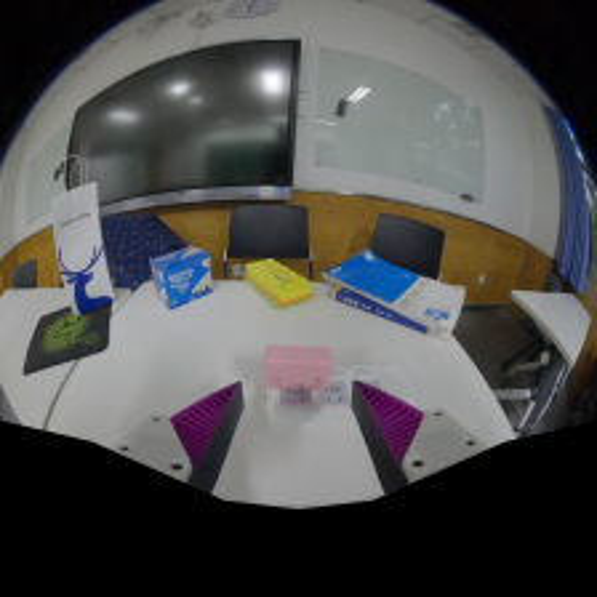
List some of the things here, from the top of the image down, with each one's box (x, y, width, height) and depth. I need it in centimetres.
1. black chair: [224, 205, 88, 75]; 120.5 cm
2. black chair: [370, 213, 75, 67]; 122.6 cm
3. black chair: [101, 213, 86, 78]; 94.5 cm
4. blue and white box: [149, 245, 64, 64]; 41.4 cm
5. blue book: [322, 251, 96, 53]; 55.5 cm
6. yellow sponge pack: [245, 259, 67, 47]; 47.3 cm
7. blue book: [330, 288, 96, 45]; 48.0 cm
8. pink box: [264, 346, 69, 43]; 21.9 cm
9. white power strip: [264, 365, 149, 43]; 27.1 cm

